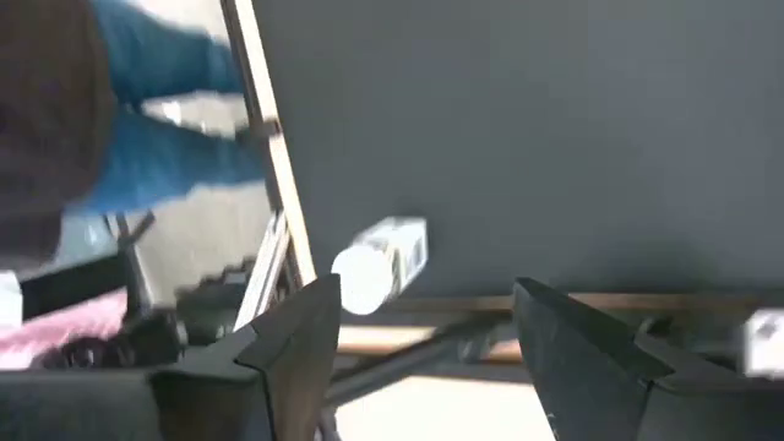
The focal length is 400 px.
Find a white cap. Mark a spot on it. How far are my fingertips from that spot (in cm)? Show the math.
Where the fingertips would meet: at (432, 290), depth ≈ 10.9 cm
White cap: at (363, 265), depth ≈ 28.7 cm
Ahead = object depth - fingertip depth = 28.7 - 10.9 = 17.8 cm
Right of the fingertips ≈ -3.3 cm
Down from the fingertips ≈ 1.2 cm
Straight-line distance = √(ahead² + right² + down²) = √(17.8² + (-3.3)² + 1.2²) = 18.1 cm
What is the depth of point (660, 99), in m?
0.277
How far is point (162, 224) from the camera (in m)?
1.783
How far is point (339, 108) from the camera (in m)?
0.379
